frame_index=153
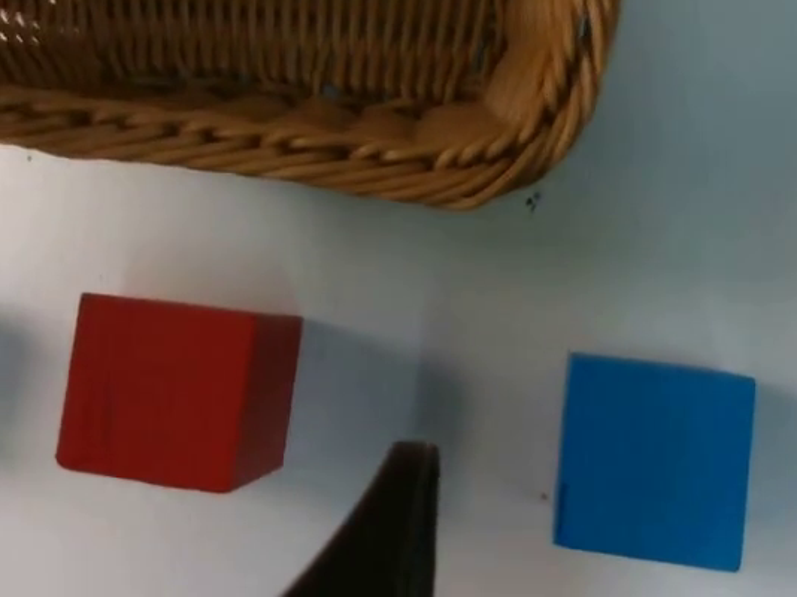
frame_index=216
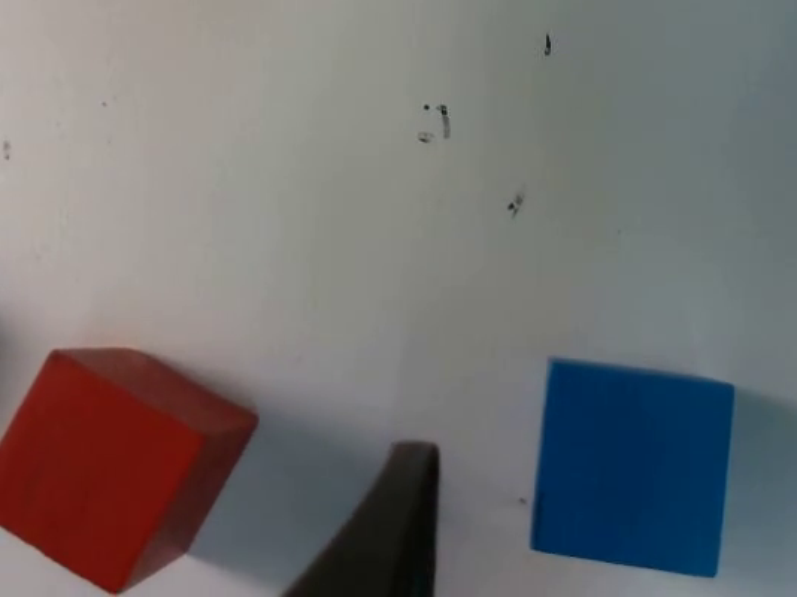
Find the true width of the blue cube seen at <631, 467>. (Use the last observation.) 1.9 in.
